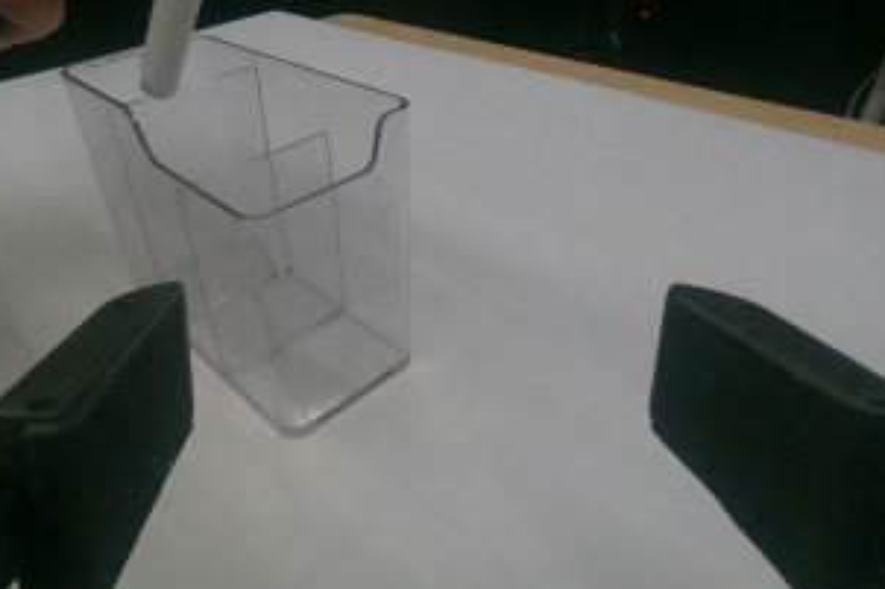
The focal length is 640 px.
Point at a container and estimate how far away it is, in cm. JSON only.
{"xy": [250, 168], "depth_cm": 21.9}
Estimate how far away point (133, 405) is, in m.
0.075
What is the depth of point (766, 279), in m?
0.272
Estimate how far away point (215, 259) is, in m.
0.187
